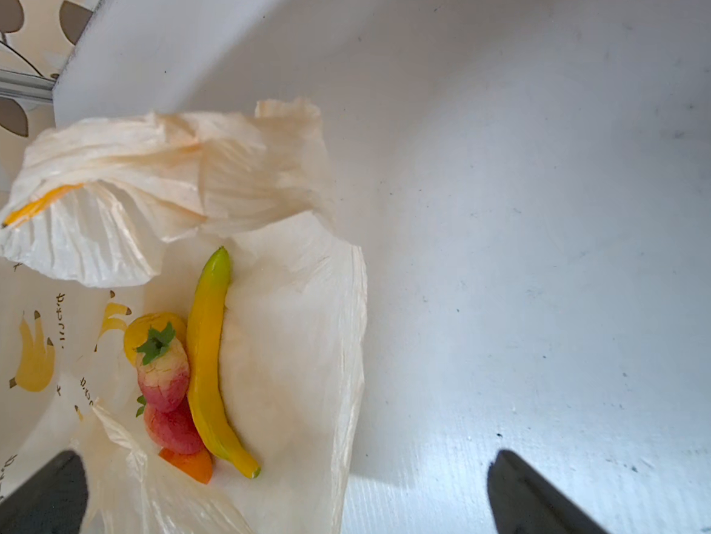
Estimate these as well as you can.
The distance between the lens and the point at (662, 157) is 0.187 meters.
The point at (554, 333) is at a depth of 0.217 meters.
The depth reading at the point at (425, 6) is 0.238 meters.
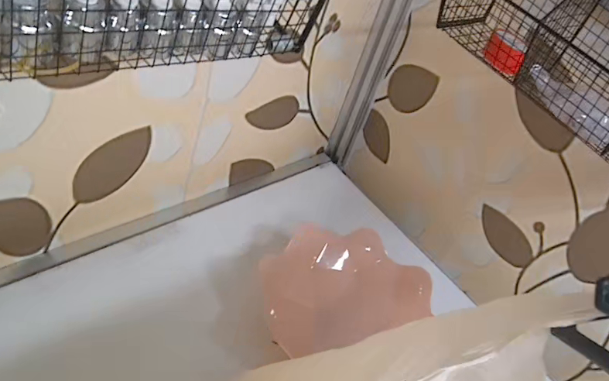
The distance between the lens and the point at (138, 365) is 0.554 meters.
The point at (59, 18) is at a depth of 0.331 meters.
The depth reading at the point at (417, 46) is 0.847 meters.
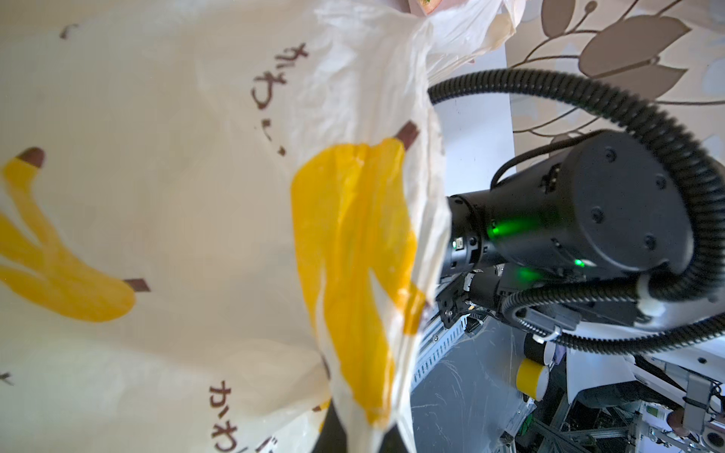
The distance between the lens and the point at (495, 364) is 0.620 meters.
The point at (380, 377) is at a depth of 0.068 meters.
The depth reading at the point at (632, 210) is 0.101 meters.
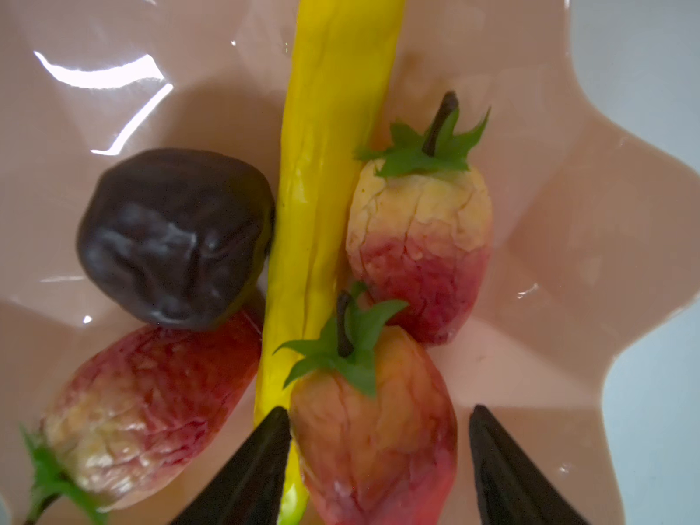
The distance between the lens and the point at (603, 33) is 0.119 meters.
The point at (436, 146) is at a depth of 0.086 meters.
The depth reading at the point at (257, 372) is 0.129 meters.
